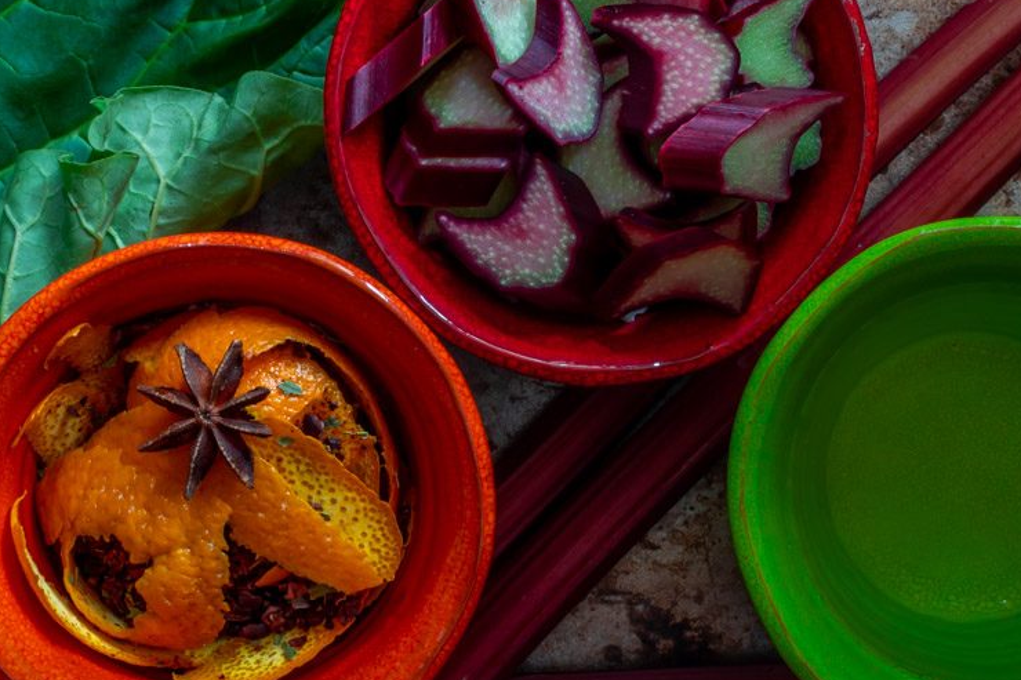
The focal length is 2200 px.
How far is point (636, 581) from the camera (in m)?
0.517
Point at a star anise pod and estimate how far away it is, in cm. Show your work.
Pixel: (209, 415)
Endpoints: (195, 351), (196, 493)
Apparent span = sqrt((196 - 195)^2 + (493 - 351)^2) = 142 px
Actual span: about 2.8 cm
Depth = focal length * actual span / apparent span = 2200 * 2.8 / 142 = 43.4 cm
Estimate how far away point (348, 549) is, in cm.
44.2
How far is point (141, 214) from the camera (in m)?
0.484
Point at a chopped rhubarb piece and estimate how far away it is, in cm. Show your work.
Pixel: (742, 142)
Endpoints: (662, 180), (842, 100)
Apparent span = sqrt((842 - 662)^2 + (180 - 100)^2) = 197 px
Actual span: about 4.1 cm
Depth = focal length * actual span / apparent span = 2200 * 4.1 / 197 = 45.8 cm
